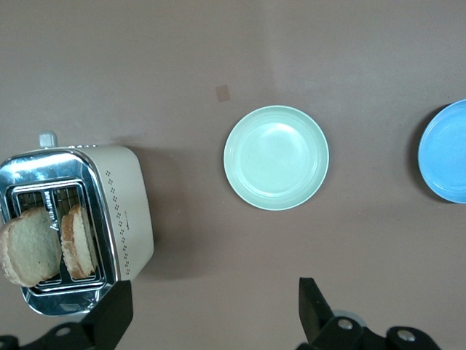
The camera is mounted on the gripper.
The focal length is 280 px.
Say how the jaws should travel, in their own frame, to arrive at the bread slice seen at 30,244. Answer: 10.8 in to the left, 2.0 in down and 8.7 in forward
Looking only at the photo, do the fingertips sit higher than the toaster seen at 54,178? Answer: no
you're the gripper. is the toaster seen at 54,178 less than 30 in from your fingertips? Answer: yes
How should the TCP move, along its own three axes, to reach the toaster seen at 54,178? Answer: 9.6 in to the left, 1.6 in up and 9.1 in forward
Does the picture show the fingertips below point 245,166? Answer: yes
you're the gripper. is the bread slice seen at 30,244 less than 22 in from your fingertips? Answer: yes
